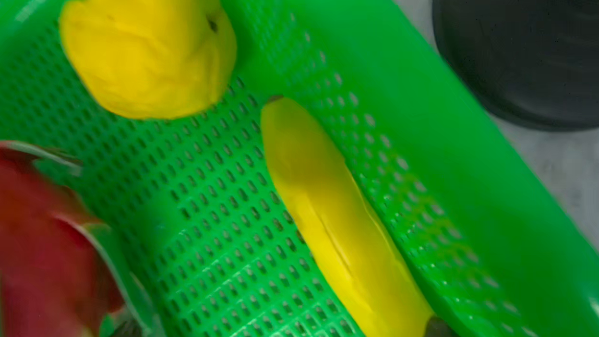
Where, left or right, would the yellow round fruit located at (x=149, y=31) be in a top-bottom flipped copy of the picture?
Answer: left
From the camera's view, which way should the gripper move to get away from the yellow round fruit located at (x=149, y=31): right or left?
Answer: right
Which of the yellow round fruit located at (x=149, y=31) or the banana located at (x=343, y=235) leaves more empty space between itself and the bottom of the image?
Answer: the yellow round fruit
